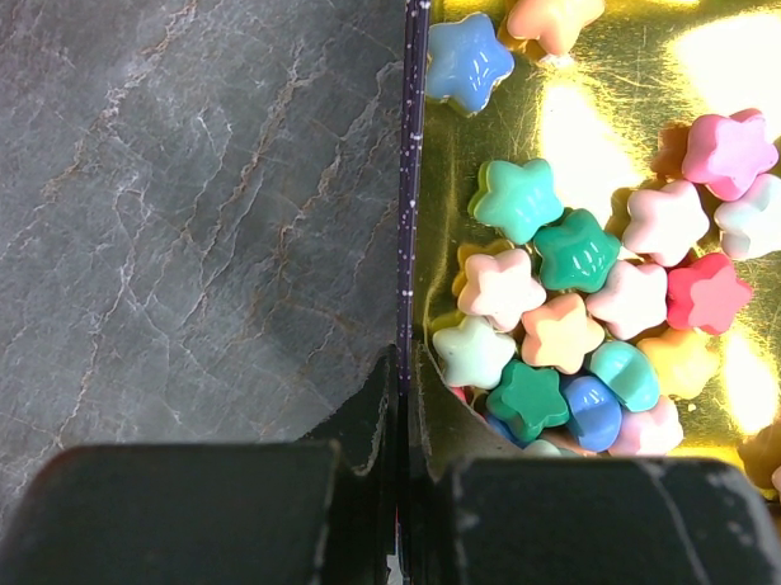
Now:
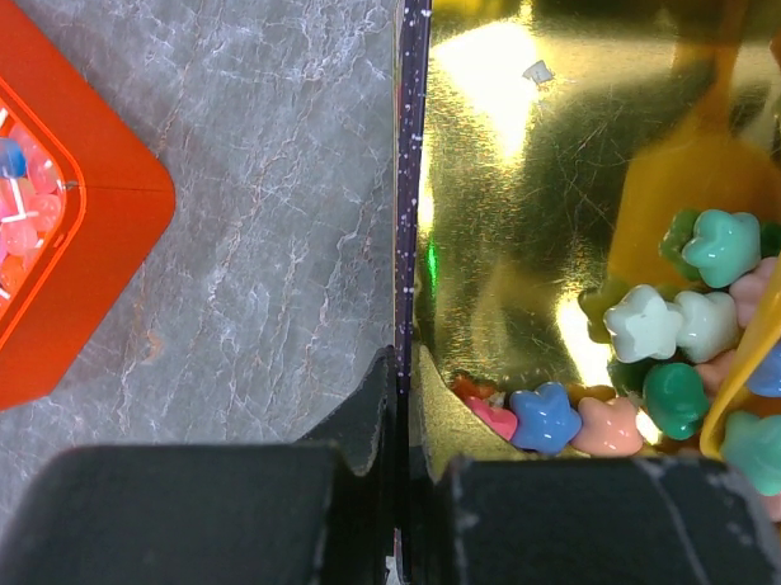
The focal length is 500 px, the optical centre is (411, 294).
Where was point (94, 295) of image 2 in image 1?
out of view
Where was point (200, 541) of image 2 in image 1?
on the gripper
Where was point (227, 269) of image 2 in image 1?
[157, 67]
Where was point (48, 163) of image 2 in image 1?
out of view
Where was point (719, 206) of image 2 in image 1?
out of view
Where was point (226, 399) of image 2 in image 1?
[108, 294]
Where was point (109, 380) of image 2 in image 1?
out of view
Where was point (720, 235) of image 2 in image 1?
out of view
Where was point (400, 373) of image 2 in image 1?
on the gripper
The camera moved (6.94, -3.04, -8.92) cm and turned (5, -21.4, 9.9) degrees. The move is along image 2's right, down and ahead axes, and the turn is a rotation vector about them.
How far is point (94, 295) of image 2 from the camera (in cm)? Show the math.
Same point in image 1: out of view, so can't triangulate
Depth by eye ≈ 26.0 cm
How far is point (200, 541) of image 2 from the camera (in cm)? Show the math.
Same point in image 1: it moves with the camera, so can't triangulate
Depth by eye ≈ 3.1 cm
